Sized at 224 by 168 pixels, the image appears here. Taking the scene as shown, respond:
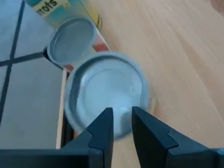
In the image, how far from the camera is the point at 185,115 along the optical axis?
178 millimetres

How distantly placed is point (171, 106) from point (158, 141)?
0.129 metres

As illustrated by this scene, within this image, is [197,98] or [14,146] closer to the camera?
[197,98]

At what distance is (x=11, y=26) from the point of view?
2.114 meters

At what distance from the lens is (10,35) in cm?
204.8

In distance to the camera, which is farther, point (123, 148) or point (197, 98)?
point (123, 148)

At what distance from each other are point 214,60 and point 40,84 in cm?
163.3

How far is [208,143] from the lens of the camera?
0.164 m

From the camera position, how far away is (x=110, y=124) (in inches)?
3.20

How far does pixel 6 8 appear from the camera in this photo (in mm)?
2300

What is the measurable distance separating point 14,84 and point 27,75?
0.180 metres

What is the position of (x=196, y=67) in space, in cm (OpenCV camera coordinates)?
(9.1, -1.8, 19.1)

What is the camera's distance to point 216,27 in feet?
0.651

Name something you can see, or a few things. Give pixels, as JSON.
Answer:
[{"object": "silver-topped can", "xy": [106, 91]}]

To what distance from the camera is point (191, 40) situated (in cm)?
20.3

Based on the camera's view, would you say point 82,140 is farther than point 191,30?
No

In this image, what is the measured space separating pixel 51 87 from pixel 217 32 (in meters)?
1.519

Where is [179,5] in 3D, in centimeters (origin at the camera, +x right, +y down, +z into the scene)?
(8.6, -10.0, 22.4)
